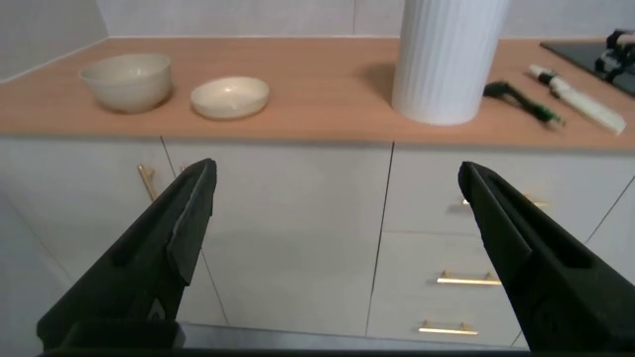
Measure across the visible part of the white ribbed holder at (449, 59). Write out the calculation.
True size ≈ 12.9 cm
Endpoints: (400, 52), (490, 65)
Size in pixels = √((490 − 400)² + (65 − 52)²) = 91 px
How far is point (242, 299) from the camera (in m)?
0.899
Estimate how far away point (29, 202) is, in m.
0.676
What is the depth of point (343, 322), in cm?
94.0
